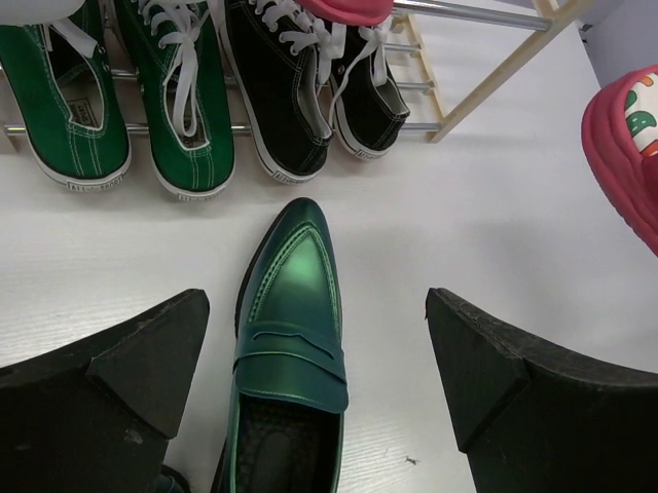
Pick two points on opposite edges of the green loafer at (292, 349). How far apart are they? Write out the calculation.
Actual span ≈ 8.4 cm
Opposite edges: (238, 342), (343, 356)
Span in the image = √((343 − 238)² + (356 − 342)²) = 106 px
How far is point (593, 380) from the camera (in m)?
0.063
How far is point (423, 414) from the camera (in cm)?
40.2
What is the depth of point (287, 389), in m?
0.271
